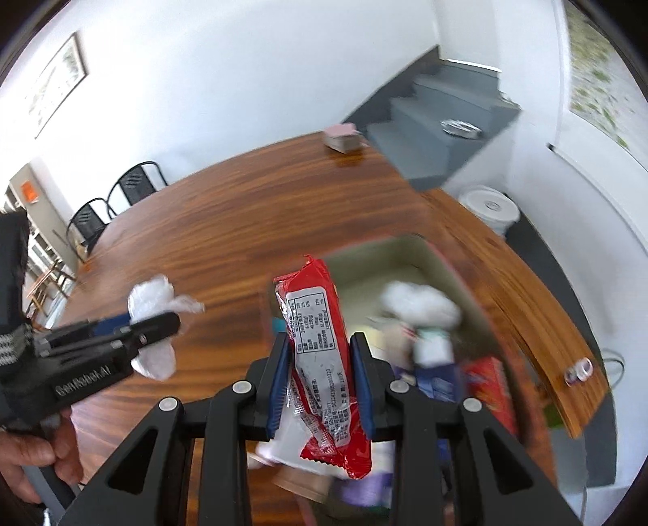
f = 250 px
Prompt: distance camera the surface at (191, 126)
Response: Depth: 1.503 m.

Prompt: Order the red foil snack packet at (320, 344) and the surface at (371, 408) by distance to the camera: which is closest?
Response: That's the surface at (371, 408).

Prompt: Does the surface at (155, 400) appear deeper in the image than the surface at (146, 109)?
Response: Nope.

